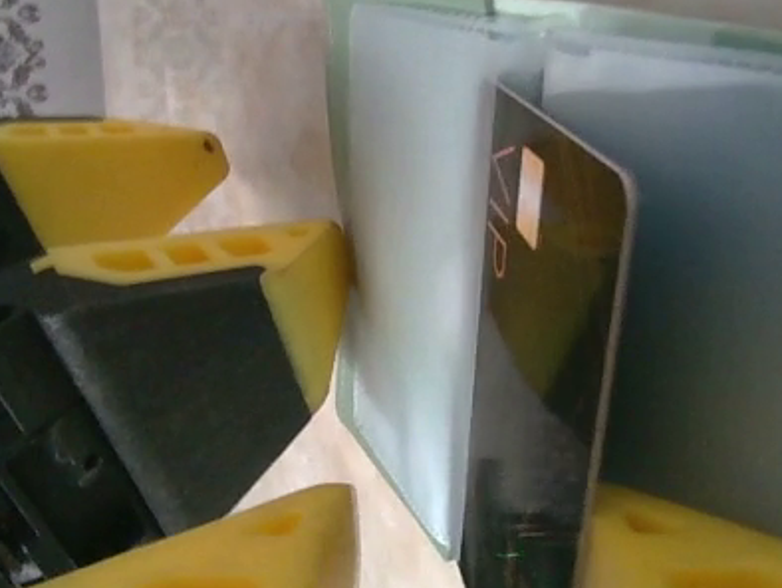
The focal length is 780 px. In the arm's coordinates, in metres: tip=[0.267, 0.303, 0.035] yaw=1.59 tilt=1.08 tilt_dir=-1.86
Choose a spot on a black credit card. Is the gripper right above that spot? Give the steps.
Black credit card: pixel (550, 338)
Spot straight below the gripper: (546, 496)
Gap right in the picture ≈ -0.002 m
Gap up in the picture ≈ 0.020 m
Picture right, in the arm's axes = (cos(yaw), sin(yaw)) = (cos(1.59), sin(1.59)) = (-0.019, 1.000)
Picture up, in the arm's axes = (-sin(yaw), cos(yaw)) = (-1.000, -0.019)
Move = gap right × picture right + gap up × picture up = -0.002 × (-0.019, 1.000) + 0.020 × (-1.000, -0.019) = (-0.020, -0.002) m
Target = tip + move = (0.267, 0.303) + (-0.020, -0.002) = (0.247, 0.301) m
Length of the move = √((-0.020)² + (-0.002)²) = 0.02010 m
Lined up (within 0.02 m)? 0.02010 ≥ 0.02, so no
